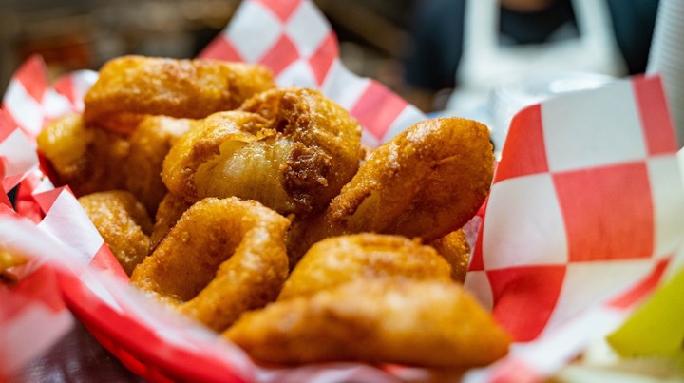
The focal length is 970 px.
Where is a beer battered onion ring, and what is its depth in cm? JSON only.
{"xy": [376, 327], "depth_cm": 25.9}
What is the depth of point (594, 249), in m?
0.314
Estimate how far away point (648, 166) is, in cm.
30.8
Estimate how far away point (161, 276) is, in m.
0.343
